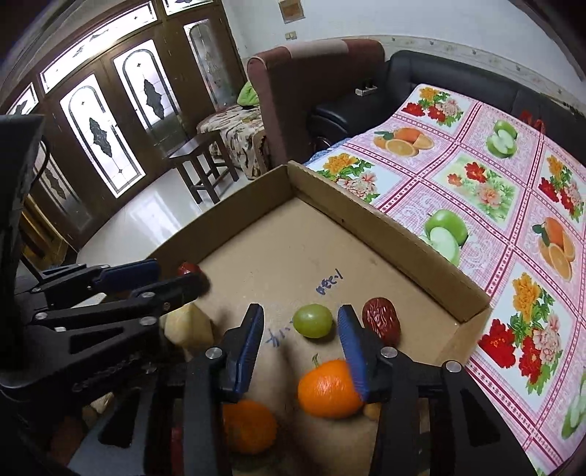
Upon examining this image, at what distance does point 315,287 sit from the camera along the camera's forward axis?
0.162 meters

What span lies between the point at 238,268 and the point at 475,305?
0.588ft

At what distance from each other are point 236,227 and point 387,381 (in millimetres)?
181

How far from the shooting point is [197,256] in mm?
194

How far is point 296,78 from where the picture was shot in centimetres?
91.2

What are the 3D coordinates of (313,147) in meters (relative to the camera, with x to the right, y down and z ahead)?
(0.089, -0.642, 1.280)

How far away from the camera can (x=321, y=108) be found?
3.435 feet

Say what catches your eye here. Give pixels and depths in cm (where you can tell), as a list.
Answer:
- shallow cardboard box [388, 234]: 14.6 cm
- fruit-print tablecloth [513, 190]

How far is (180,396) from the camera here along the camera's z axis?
0.206ft

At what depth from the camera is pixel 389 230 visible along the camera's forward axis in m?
0.144

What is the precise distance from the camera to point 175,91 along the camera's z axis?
6.304 feet

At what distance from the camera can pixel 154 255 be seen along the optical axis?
6.64 inches

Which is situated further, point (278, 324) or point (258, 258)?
point (258, 258)

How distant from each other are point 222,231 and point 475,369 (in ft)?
0.775

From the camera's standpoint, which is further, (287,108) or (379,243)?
(287,108)

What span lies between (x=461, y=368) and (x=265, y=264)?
15.4 centimetres

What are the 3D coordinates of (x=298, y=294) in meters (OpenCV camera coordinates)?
(0.000, 0.031, 0.161)

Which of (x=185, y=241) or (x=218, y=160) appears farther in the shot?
(x=218, y=160)
